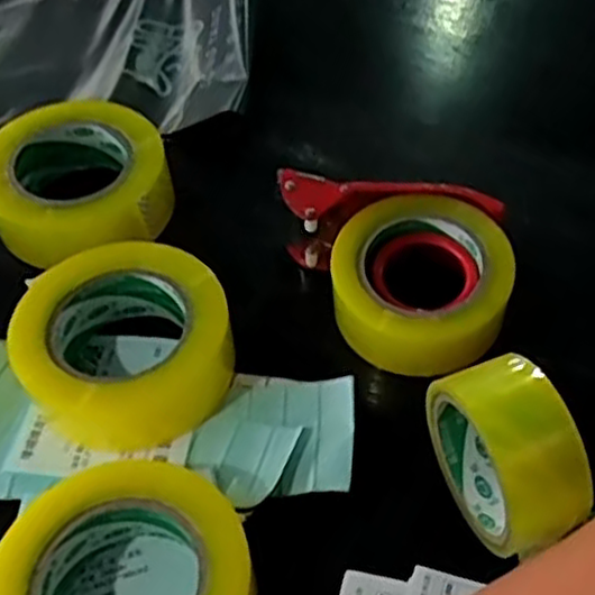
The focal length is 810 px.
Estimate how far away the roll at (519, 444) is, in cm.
45.2
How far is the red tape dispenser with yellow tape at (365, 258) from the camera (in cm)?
55.7
